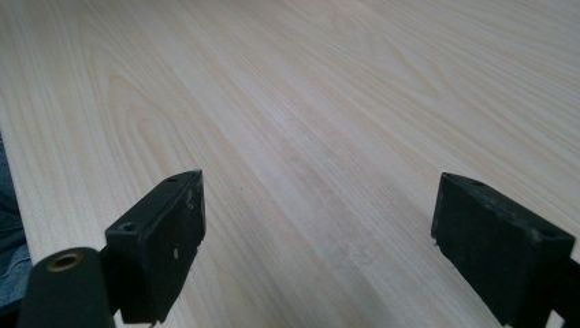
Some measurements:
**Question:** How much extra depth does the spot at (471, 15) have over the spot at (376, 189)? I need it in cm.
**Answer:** 9.3

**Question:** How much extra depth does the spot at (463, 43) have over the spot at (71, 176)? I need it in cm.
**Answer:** 6.9

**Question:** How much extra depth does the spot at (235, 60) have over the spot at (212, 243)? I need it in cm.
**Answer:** 7.3

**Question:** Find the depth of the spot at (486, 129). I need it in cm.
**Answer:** 18.2

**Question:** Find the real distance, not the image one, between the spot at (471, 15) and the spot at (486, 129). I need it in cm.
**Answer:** 12.9

